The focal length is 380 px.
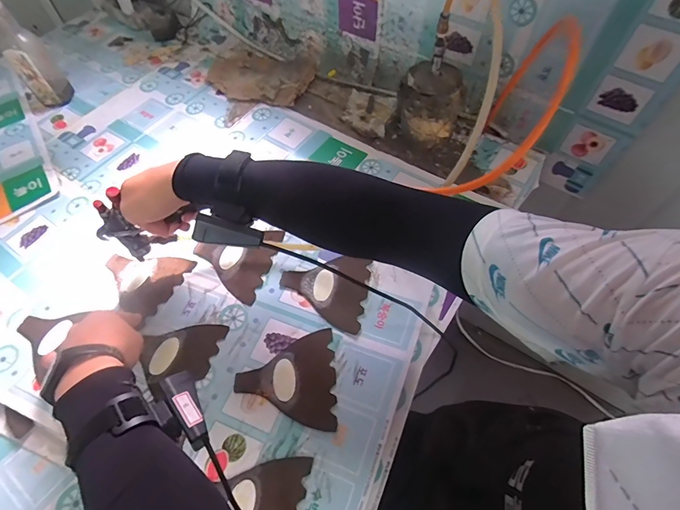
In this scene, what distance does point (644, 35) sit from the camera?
45.1 centimetres

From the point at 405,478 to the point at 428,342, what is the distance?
261 mm

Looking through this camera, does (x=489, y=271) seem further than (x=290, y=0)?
No

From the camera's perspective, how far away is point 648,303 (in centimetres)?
20.9

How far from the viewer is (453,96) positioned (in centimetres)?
56.6

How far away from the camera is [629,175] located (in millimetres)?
636

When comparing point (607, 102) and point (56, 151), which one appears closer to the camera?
point (607, 102)

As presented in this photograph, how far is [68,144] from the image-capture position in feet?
2.332

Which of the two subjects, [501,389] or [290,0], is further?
[501,389]

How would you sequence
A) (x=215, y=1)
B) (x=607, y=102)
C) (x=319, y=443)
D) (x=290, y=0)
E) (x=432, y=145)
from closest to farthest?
1. (x=319, y=443)
2. (x=607, y=102)
3. (x=432, y=145)
4. (x=290, y=0)
5. (x=215, y=1)

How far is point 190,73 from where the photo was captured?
31.74 inches

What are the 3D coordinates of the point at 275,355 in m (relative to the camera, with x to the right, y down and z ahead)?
(-0.083, 0.130, 0.488)

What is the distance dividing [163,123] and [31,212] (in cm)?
27.3

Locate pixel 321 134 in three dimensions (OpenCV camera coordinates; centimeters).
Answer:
(-3.5, -22.1, 69.7)

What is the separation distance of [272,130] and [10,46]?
47.9cm

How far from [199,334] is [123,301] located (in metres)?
0.125

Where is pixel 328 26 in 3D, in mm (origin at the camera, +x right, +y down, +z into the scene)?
(-22, -426, 707)

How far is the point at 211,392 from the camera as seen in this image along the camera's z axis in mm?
469

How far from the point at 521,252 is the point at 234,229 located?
10.31 inches

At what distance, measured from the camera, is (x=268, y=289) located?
53.5cm

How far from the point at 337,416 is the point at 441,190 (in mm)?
287

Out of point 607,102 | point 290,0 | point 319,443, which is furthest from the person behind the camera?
point 290,0

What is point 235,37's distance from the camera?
0.832m
